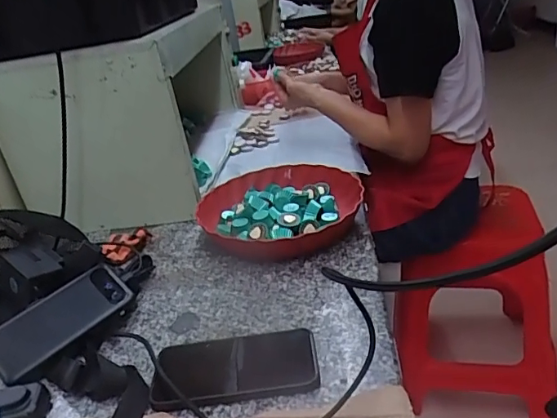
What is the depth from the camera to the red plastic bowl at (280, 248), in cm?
75.9
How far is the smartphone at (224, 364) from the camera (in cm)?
49.4
